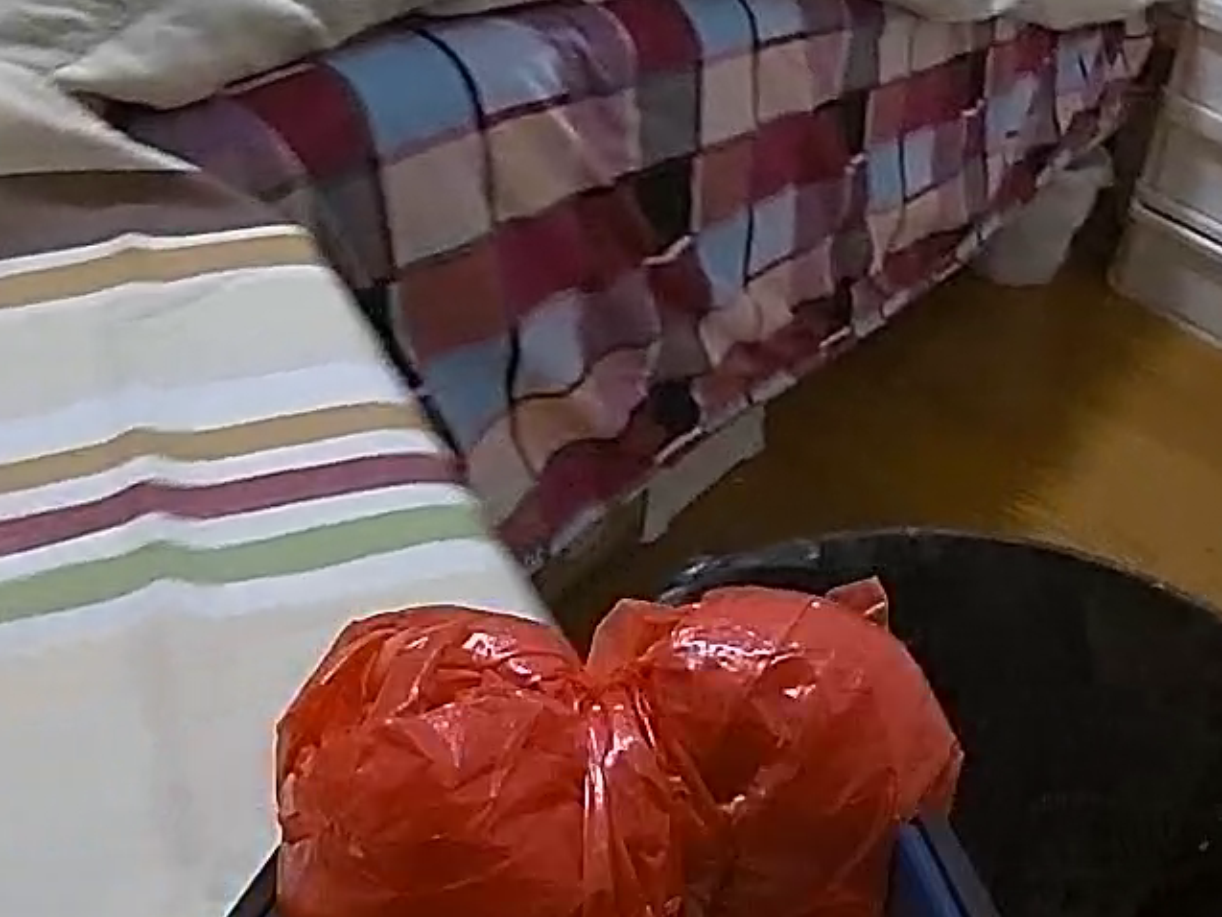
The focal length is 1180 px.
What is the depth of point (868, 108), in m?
0.902
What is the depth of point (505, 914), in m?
0.092
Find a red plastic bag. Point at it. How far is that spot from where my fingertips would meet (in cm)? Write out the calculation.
Where the fingertips would meet: pixel (597, 869), depth ≈ 13.1 cm
Red plastic bag: pixel (480, 889), depth ≈ 9.1 cm
Ahead = object depth - fingertip depth = 9.1 - 13.1 = -4.0 cm
Right of the fingertips ≈ -0.9 cm
Down from the fingertips ≈ -0.9 cm
Straight-line distance = sqrt(ahead^2 + right^2 + down^2) = sqrt((-4.0)^2 + (-0.9)^2 + (-0.9)^2) = 4.2 cm
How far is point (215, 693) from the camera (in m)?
0.199
